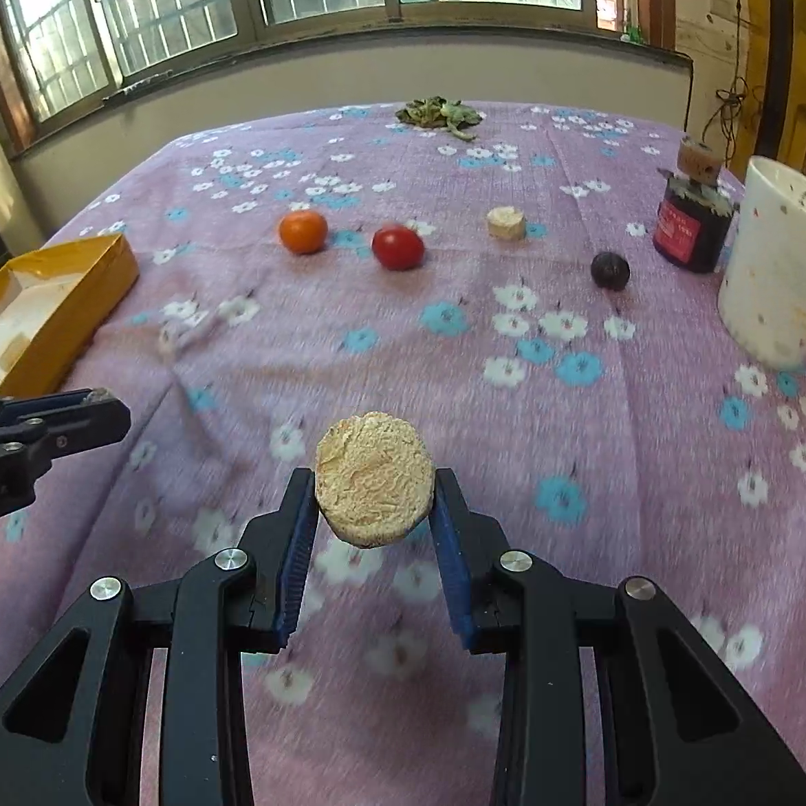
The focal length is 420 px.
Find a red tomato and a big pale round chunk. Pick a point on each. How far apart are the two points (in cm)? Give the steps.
Red tomato: pixel (399, 248), depth ~ 25.3 cm
Big pale round chunk: pixel (373, 465), depth ~ 11.0 cm
Offset across the image ~ 10.2 cm
Depth offset = 25.3 - 11.0 = 14.3 cm
Straight-line distance = sqrt(offset across the image**2 + depth offset**2) = sqrt(10.2**2 + 14.3**2) = 17.6 cm
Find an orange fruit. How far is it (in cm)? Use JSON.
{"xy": [304, 230], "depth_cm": 28.2}
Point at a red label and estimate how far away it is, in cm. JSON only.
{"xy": [674, 233], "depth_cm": 22.9}
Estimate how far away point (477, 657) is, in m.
0.120
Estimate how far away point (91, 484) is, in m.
0.189
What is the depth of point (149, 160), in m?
0.599
